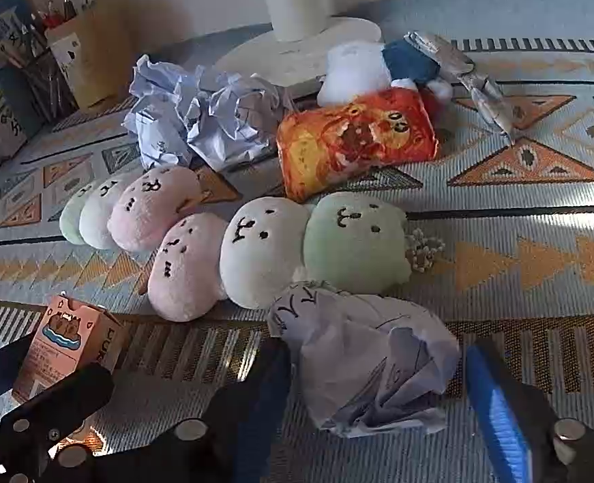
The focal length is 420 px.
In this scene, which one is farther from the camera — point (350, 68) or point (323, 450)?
point (350, 68)

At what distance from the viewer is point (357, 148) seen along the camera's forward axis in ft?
0.670

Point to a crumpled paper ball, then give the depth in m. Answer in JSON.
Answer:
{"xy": [376, 371], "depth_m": 0.109}

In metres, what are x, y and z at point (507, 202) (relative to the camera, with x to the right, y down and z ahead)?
(0.096, -0.018, 0.176)

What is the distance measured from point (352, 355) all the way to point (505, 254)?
0.288ft

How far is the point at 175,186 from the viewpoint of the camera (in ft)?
0.647

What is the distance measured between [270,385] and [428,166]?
149 millimetres

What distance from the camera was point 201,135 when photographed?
24.0 cm

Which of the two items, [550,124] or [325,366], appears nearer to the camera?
[325,366]

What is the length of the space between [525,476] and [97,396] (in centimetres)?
14.6

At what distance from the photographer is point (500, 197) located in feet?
0.586

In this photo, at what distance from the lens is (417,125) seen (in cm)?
20.4

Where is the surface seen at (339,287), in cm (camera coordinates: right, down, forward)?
(1.6, 1.7, 15.3)

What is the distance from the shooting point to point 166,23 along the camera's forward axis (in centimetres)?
44.6

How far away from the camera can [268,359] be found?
109 mm

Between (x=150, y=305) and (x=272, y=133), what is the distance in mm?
119

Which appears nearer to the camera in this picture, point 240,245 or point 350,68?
point 240,245

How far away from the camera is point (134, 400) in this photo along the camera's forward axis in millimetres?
163

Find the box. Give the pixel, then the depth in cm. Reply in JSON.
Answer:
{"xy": [73, 344], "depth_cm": 15.5}
